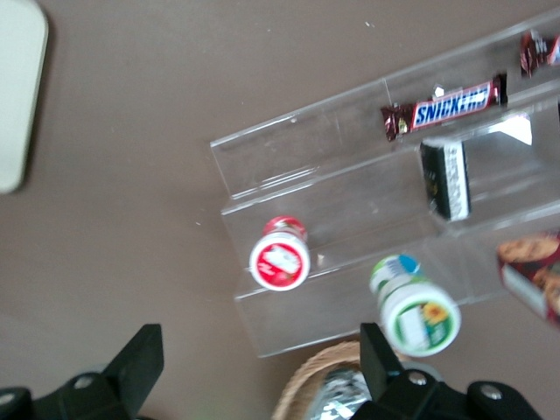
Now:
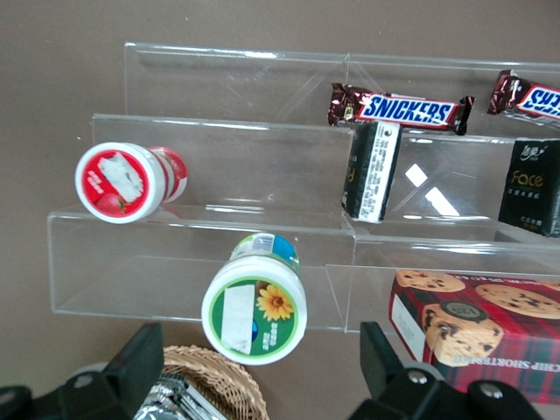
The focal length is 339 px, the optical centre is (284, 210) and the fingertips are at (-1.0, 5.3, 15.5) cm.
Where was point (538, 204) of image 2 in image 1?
out of view
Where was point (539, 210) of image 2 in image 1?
out of view
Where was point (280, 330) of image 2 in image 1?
[443, 328]
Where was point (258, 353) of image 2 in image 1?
[432, 346]
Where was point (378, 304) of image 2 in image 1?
[489, 275]
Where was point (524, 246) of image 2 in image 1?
out of view
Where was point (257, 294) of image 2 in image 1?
[420, 312]
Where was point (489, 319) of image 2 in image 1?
out of view
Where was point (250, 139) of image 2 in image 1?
[341, 185]
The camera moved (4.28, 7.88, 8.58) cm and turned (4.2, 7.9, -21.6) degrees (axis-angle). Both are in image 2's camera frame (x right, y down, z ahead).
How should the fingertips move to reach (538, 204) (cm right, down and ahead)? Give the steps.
Same point in image 1: out of view, so can't triangulate
Depth by eye ≈ 26.1 cm
Right of the camera ≈ 19.9 cm
Down from the camera ≈ -0.5 cm
From the fingertips = (right, down, depth) - fingertips = (19.9, -0.5, 26.1) - (-1.0, 5.3, 15.5) = (20.9, -5.8, 10.6) cm
Between the fingers? no
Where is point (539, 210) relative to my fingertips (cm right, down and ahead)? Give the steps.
Same point in image 1: out of view, so can't triangulate
Depth by eye ≈ 26.0 cm
Right of the camera ≈ 19.9 cm
Down from the camera ≈ 0.0 cm
From the fingertips = (right, down, depth) - fingertips = (19.9, 0.0, 26.0) - (-1.0, 5.3, 15.5) = (20.9, -5.3, 10.5) cm
Between the fingers? no
